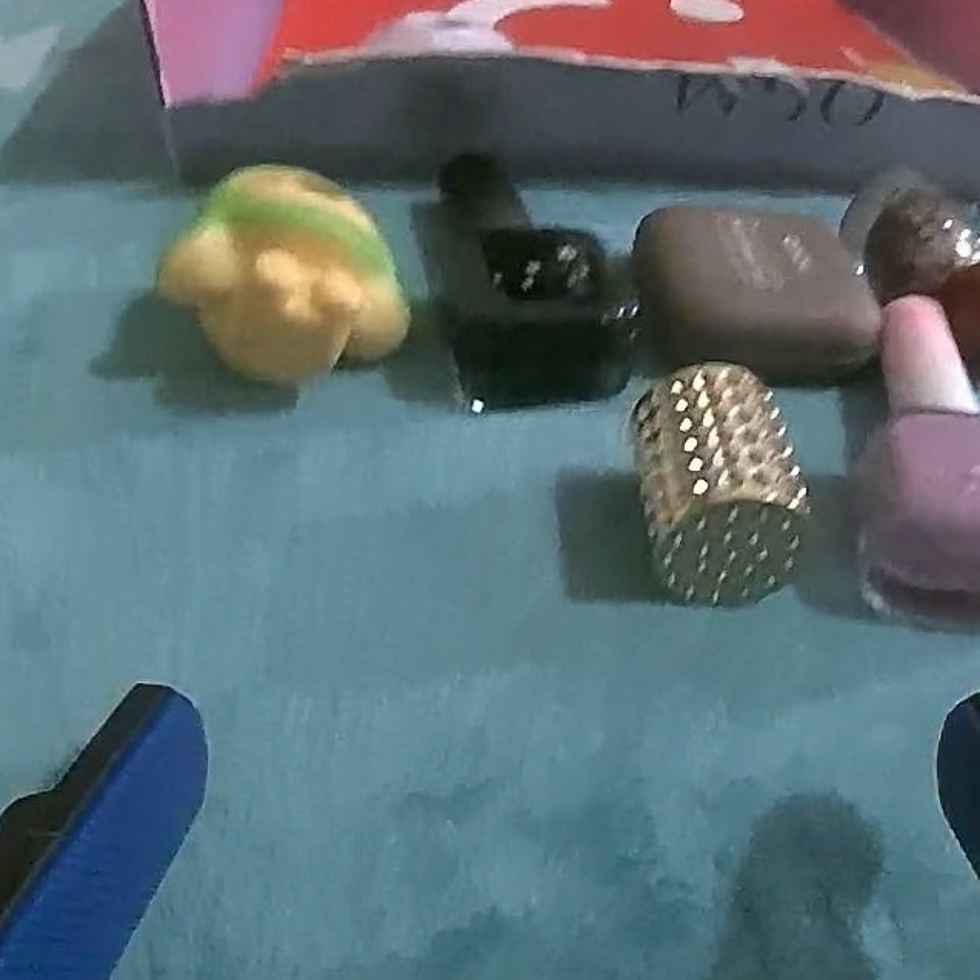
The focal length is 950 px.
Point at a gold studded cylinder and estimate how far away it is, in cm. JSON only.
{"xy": [719, 483], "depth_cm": 13.6}
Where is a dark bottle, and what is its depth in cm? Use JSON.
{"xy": [528, 299], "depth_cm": 17.1}
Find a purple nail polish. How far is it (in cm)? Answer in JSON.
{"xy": [959, 491], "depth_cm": 14.5}
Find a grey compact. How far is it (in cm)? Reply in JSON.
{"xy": [751, 291], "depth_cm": 18.5}
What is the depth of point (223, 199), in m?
0.162
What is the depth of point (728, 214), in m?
0.208
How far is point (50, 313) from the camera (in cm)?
18.4
